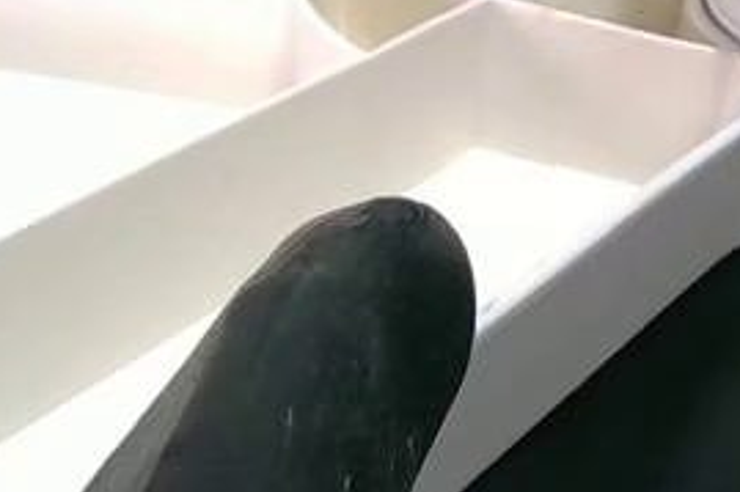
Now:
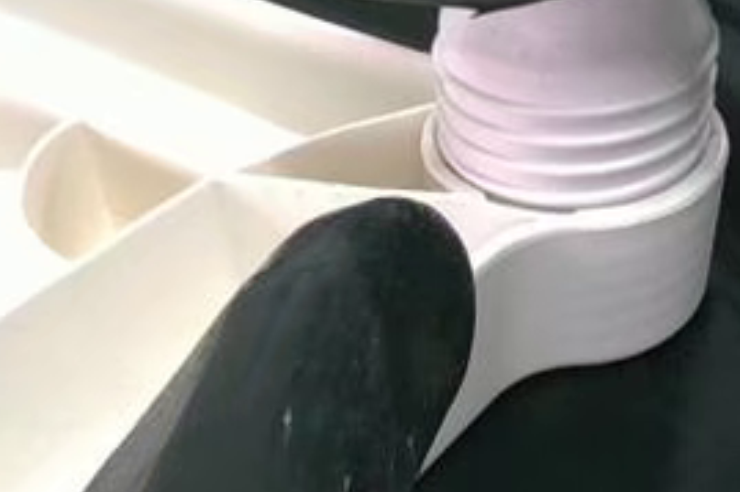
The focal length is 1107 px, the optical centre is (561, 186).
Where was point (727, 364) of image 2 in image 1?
out of view
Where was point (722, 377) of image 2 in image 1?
out of view
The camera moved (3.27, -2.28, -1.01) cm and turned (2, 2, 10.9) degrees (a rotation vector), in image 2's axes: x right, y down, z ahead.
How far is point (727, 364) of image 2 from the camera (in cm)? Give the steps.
Match in image 1: out of view, so can't triangulate
Estimated depth ≈ 21.3 cm
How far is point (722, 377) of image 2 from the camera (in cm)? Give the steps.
Match in image 1: out of view, so can't triangulate
Estimated depth ≈ 21.0 cm
